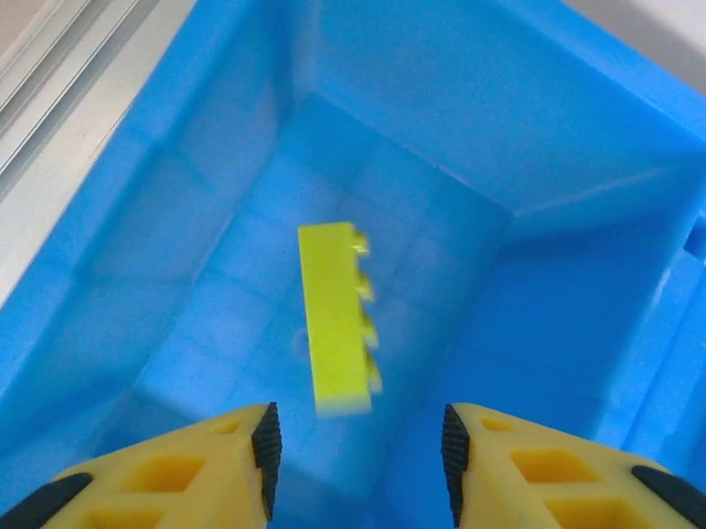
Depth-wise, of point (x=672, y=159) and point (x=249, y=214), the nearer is point (x=672, y=159).
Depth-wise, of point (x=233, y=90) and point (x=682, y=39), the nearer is point (x=233, y=90).
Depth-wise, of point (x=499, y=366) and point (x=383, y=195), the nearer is point (x=499, y=366).
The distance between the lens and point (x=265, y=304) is 0.207 m.
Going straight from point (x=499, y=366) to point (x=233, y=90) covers 0.138 m.
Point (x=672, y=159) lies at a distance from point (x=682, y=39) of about 0.147 m.
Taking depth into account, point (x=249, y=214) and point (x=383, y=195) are 0.066 m apart.
